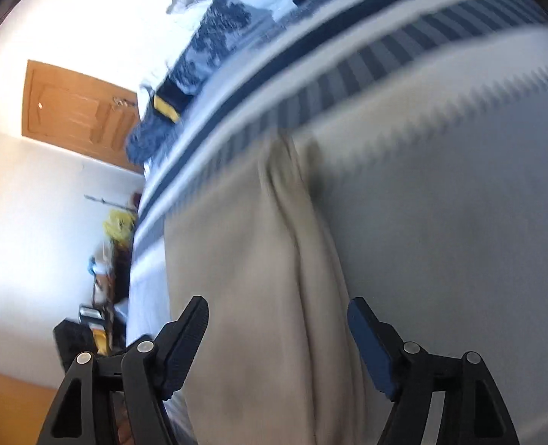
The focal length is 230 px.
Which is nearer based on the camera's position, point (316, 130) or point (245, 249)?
point (245, 249)

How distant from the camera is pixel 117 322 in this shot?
4.027 feet

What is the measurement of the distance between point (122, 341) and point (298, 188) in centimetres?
170.2

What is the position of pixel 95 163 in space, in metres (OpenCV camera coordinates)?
(-1.994, -0.692, 1.976)

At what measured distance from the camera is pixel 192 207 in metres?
0.248

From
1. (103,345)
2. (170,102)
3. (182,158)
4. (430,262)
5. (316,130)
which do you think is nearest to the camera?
(430,262)

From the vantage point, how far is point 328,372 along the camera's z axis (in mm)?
113

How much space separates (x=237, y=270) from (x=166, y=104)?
878mm

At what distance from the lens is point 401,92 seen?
158mm

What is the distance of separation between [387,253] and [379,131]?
0.100 metres

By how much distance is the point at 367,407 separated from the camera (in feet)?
0.353

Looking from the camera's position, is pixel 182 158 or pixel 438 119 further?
pixel 182 158

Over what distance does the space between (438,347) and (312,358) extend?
78 millimetres

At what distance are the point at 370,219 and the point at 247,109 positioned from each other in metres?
0.299

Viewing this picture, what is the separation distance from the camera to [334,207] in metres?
0.181

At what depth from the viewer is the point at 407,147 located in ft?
0.479

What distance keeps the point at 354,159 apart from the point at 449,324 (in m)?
0.141

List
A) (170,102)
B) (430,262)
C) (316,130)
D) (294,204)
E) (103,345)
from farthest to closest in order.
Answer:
(103,345) → (170,102) → (316,130) → (294,204) → (430,262)

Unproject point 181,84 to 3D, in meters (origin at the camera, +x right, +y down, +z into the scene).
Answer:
(-0.341, -0.514, 0.705)

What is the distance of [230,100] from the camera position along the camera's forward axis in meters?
0.435

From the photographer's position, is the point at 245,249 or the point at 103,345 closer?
the point at 245,249

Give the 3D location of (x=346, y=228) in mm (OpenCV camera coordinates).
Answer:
(54, 4, 168)

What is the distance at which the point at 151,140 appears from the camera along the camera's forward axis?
0.896 meters
